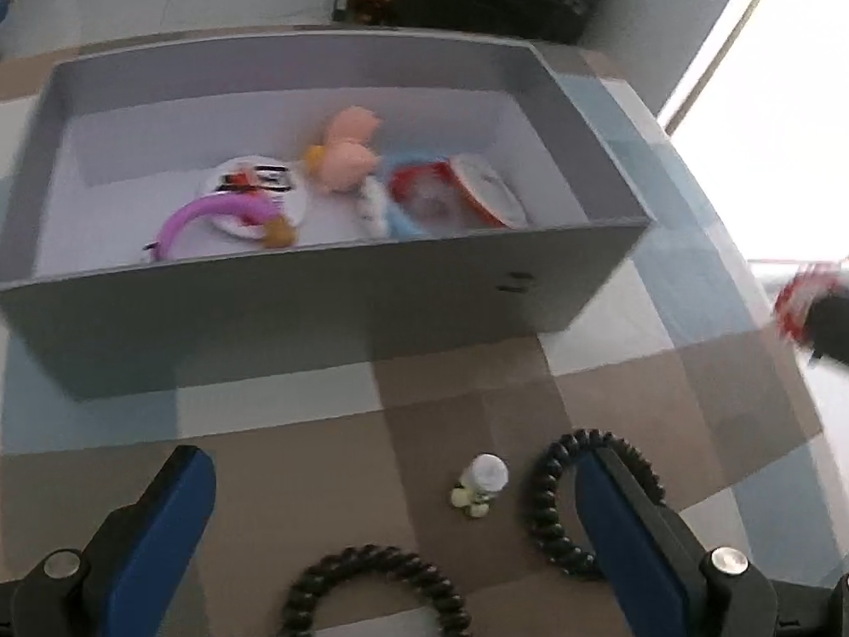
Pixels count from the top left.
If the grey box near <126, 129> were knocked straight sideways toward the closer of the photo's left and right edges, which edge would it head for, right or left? left
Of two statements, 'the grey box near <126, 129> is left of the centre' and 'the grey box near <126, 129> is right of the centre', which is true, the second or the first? the first
